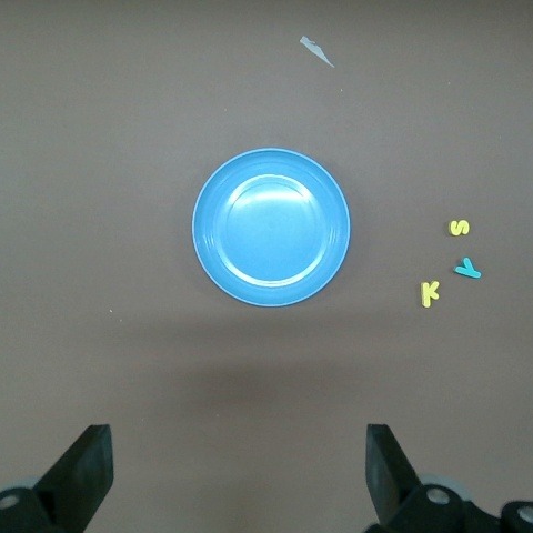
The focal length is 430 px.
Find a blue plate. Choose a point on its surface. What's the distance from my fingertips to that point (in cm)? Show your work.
Where the fingertips would meet: pixel (240, 434), depth ≈ 16.4 cm
Blue plate: pixel (270, 217), depth ≈ 55.6 cm
Forward = object depth - fingertip depth = 55.6 - 16.4 = 39.2 cm
Right of the fingertips ≈ 1.4 cm
Down from the fingertips ≈ -13.2 cm
Total distance = √(forward² + right² + down²) = √(39.2² + 1.4² + (-13.2)²) = 41.4 cm
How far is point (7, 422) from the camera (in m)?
0.589
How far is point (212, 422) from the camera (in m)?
0.589
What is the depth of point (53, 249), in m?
0.565
